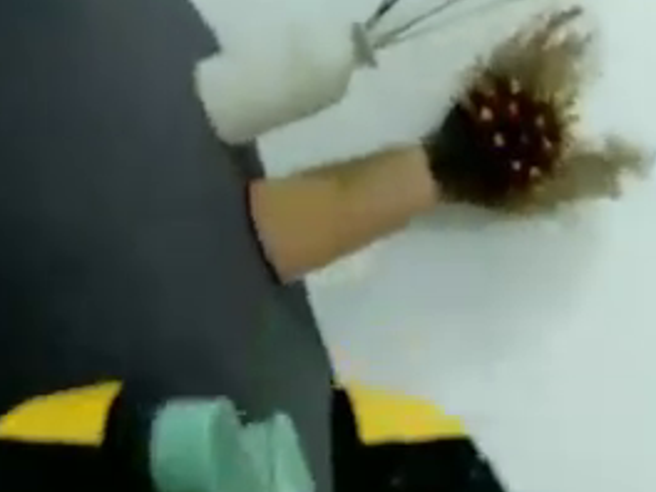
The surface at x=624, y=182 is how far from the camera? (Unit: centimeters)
51.6
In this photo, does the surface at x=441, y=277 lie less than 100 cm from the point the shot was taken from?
Yep.
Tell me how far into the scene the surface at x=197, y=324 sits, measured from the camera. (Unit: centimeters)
22.6
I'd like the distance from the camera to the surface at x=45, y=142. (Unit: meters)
0.145
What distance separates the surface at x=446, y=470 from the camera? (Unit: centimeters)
7.8
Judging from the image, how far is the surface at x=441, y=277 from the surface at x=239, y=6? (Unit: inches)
15.1
